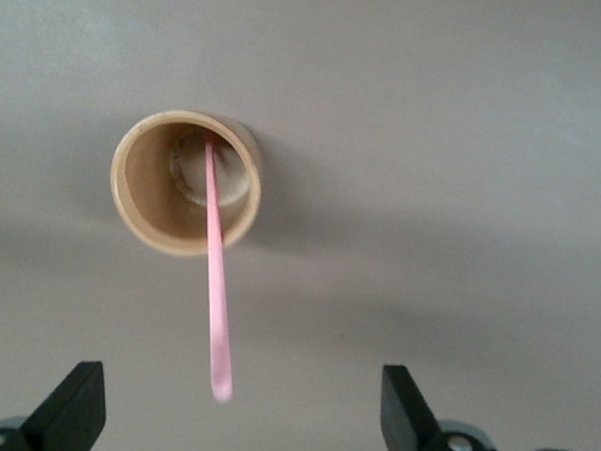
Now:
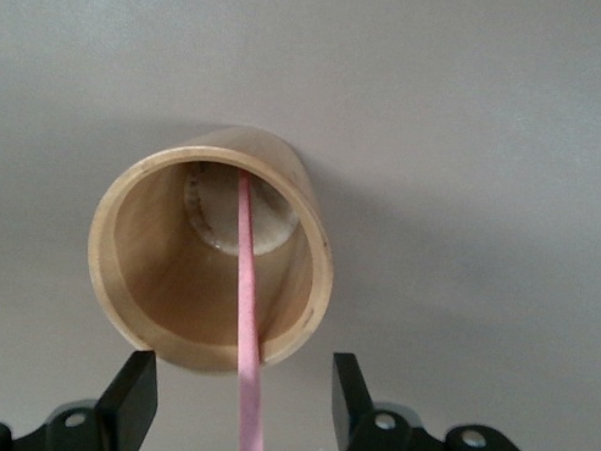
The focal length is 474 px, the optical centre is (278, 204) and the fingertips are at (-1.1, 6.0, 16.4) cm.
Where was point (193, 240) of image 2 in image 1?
[179, 198]
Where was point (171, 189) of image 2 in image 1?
[159, 157]
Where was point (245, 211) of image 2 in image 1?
[211, 167]
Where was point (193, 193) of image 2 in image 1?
[175, 164]
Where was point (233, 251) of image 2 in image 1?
[209, 204]
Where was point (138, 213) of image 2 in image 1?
[138, 167]
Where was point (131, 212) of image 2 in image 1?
[134, 162]
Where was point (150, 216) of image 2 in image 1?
[147, 172]
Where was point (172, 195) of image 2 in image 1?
[160, 162]
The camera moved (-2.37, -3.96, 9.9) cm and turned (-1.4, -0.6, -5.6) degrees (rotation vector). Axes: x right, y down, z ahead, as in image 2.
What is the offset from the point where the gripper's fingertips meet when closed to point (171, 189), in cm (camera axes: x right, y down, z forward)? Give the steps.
Match in image 1: (159, 157)
Lens distortion: small
With the camera's turn undone = (159, 157) rotated by (1.4, 0.6, 5.6) degrees = (170, 134)
Parallax in y = 134 - 189 = -55 px
Pixels from centre = 134 - 204 = -70 px
Depth = (focal length * move down - pixels from centre * move ahead) / parallax = (474 * (-3.96) - (-70) * 9.9) / (-55) = (-1877.04 - (-693)) / (-55) = -1184.04 / (-55) = 21.5 cm
Right of the camera = (x - centre x) * depth / focal length = (171 - 278) * 21.5 / 474 = -4.9 cm
Down from the camera = (y - centre y) * depth / focal length = (189 - 204) * 21.5 / 474 = -0.7 cm
From the fingertips = (right, down, depth) - fingertips = (-4.9, -0.7, 21.5) - (-1.1, 6.0, 16.4) = (-3.8, -6.7, 5.1) cm
Between the fingers? no
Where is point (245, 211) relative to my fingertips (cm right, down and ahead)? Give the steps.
Match in image 1: (211, 167)
Lens distortion: small
With the camera's turn undone = (211, 167) rotated by (1.4, 0.6, 5.6) degrees = (220, 149)
Parallax in y = 149 - 211 = -62 px
Pixels from centre = 149 - 204 = -55 px
Depth = (focal length * move down - pixels from centre * move ahead) / parallax = (474 * (-3.96) - (-55) * 9.9) / (-62) = (-1877.04 - (-544.5)) / (-62) = -1332.54 / (-62) = 21.5 cm
Right of the camera = (x - centre x) * depth / focal length = (245 - 278) * 21.5 / 474 = -1.5 cm
Down from the camera = (y - centre y) * depth / focal length = (211 - 204) * 21.5 / 474 = 0.3 cm
From the fingertips = (right, down, depth) - fingertips = (-1.5, 0.3, 21.5) - (-1.1, 6.0, 16.4) = (-0.4, -5.7, 5.1) cm
Between the fingers? no
